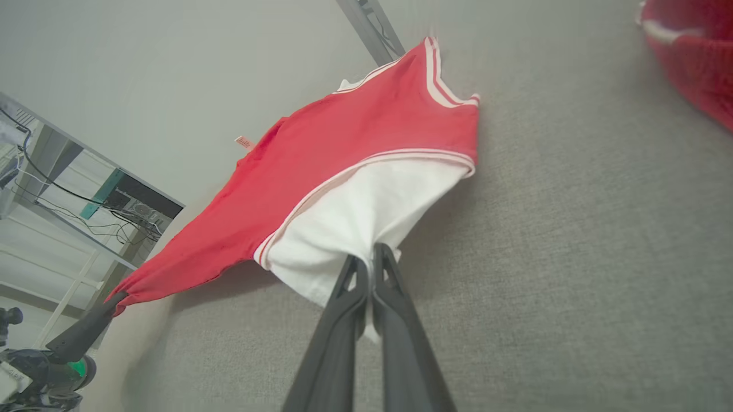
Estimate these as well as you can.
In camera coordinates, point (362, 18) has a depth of sixty-one centimetres.
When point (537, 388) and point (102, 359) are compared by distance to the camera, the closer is point (537, 388).
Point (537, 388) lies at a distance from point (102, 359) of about fifty-six centimetres.
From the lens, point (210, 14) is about sixty-two centimetres away.
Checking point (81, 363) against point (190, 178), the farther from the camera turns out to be point (190, 178).
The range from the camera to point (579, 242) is thirteen centimetres.
